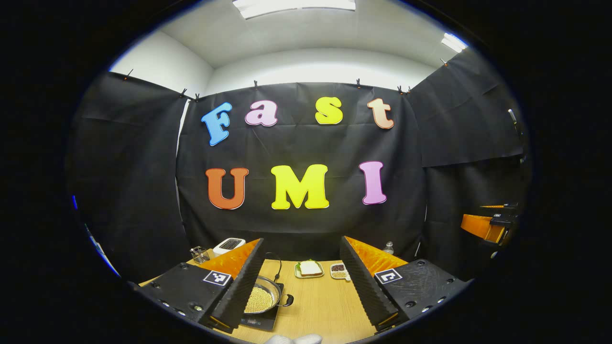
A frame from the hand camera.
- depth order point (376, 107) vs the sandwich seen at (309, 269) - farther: point (376, 107)
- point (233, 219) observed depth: 85.2 cm
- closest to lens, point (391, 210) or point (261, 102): point (391, 210)
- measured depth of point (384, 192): 86.4 cm
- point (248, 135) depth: 92.5 cm
